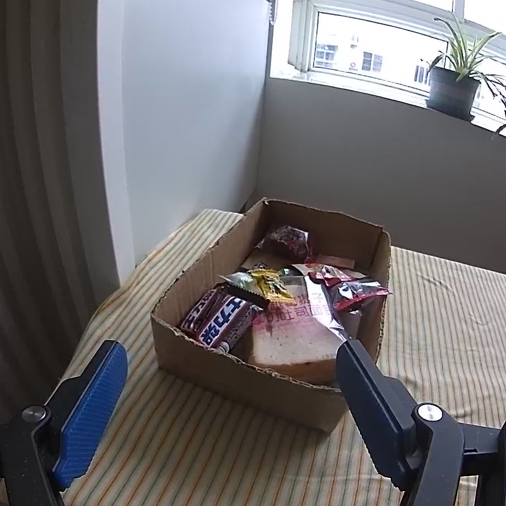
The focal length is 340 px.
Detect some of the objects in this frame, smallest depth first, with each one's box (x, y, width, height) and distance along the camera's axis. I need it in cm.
1. brown cardboard box: [151, 199, 239, 233], 20.7 cm
2. brown snack package: [249, 277, 98, 108], 26.4 cm
3. red snack packet: [330, 279, 61, 34], 29.0 cm
4. yellow snack packet: [248, 267, 46, 36], 30.4 cm
5. red snack packet: [257, 225, 55, 38], 40.0 cm
6. potted green plant: [426, 15, 78, 106], 61.4 cm

